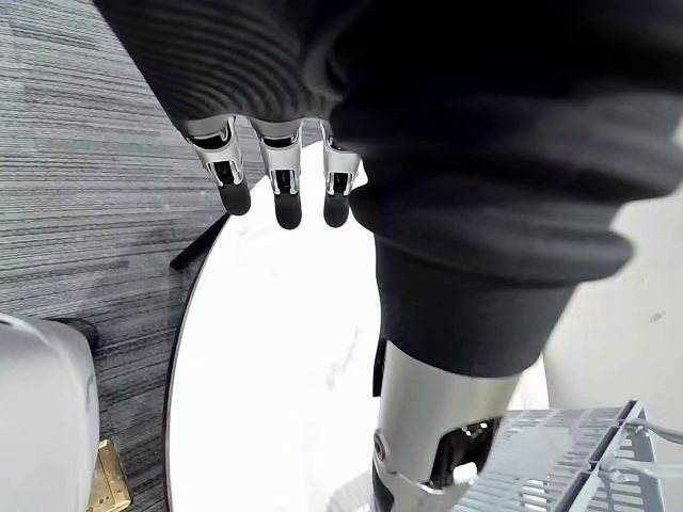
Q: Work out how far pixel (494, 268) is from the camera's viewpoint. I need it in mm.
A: 50 millimetres
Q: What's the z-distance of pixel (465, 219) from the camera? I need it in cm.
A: 5.0 centimetres
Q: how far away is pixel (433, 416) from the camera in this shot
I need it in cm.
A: 6.6 centimetres
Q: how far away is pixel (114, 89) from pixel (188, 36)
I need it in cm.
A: 77.5 centimetres
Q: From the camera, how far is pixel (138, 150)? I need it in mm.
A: 631 millimetres
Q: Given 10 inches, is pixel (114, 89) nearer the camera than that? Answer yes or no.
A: no
